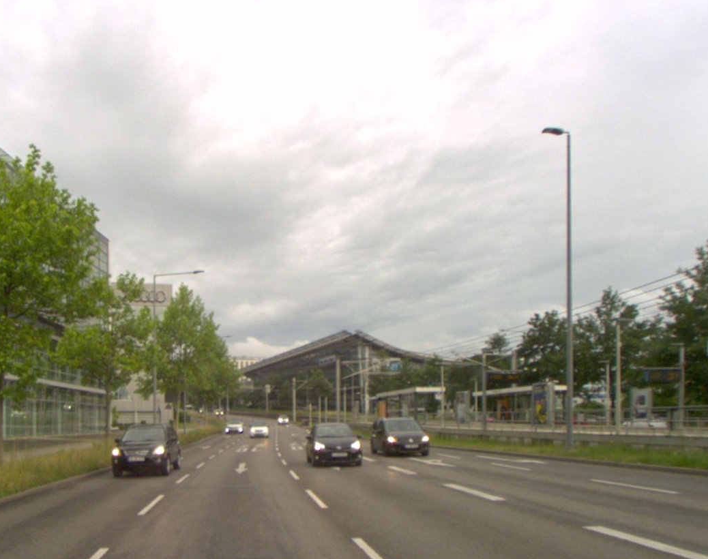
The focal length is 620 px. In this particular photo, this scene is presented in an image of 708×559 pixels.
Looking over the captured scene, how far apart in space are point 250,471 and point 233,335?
2132 inches

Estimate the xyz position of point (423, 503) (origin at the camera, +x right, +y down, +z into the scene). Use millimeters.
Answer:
(1312, 4264, 11929)

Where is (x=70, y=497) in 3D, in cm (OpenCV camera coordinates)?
(-673, 501, 1320)

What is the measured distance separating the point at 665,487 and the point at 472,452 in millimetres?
13304

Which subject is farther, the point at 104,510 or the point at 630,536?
the point at 104,510

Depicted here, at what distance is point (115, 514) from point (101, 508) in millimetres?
1068

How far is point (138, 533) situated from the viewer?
8.53 metres

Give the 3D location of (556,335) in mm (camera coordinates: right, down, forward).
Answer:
(21601, 6863, 76584)

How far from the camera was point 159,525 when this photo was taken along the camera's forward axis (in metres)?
9.29

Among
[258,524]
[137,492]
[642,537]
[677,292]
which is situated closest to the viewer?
[642,537]

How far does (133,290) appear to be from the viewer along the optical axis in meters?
28.6

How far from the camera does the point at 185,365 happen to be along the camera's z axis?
145 ft

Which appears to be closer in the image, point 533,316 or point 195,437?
point 195,437

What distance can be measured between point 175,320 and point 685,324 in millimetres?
37532

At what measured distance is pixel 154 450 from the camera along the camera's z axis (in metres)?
17.6

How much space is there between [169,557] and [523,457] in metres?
19.2

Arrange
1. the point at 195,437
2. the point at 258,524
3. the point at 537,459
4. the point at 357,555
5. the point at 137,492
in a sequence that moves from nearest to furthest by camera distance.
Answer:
the point at 357,555 < the point at 258,524 < the point at 137,492 < the point at 537,459 < the point at 195,437

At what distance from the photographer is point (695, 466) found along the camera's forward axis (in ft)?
55.7

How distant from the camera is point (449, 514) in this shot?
10611 millimetres

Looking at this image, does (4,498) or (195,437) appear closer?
(4,498)

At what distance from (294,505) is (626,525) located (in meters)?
5.51

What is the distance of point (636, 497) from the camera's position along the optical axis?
12.5m

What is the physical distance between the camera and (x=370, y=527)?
9.25 meters
